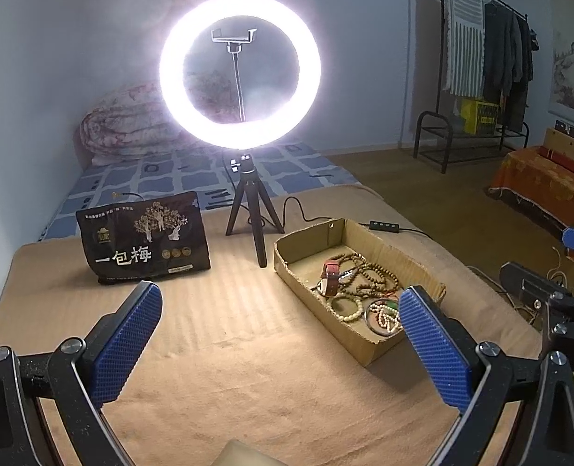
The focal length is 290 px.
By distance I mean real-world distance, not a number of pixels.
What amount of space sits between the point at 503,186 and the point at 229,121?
1.710m

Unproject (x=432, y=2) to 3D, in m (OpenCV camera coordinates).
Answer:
(1.240, -1.856, 1.585)

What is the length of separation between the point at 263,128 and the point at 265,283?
0.880ft

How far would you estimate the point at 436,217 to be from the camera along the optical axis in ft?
4.371

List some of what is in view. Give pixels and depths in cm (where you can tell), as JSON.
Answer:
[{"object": "dark snack bag", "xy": [143, 244], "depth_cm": 47.7}, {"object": "small tripod", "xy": [251, 191], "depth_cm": 52.1}, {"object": "clothes rack", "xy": [478, 77], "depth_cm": 162.8}, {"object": "long brown bead necklace", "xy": [370, 274]}, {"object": "switch", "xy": [384, 227], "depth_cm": 63.2}, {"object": "pale bead bracelet", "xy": [347, 309]}]

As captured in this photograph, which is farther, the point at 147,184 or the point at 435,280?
the point at 147,184

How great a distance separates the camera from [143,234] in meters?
0.473

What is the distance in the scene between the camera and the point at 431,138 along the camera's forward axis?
226.4 cm

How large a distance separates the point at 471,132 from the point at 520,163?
2.306 feet

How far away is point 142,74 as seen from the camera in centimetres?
124.9

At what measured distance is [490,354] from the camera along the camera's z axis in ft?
0.223

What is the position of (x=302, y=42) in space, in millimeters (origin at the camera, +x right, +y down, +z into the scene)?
(27, -295, 380)

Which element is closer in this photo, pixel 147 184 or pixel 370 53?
pixel 147 184

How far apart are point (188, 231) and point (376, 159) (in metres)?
1.789

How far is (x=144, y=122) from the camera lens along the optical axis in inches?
40.83

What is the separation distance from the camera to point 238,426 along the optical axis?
289 mm

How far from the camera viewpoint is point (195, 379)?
34.1 cm

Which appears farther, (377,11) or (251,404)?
(377,11)
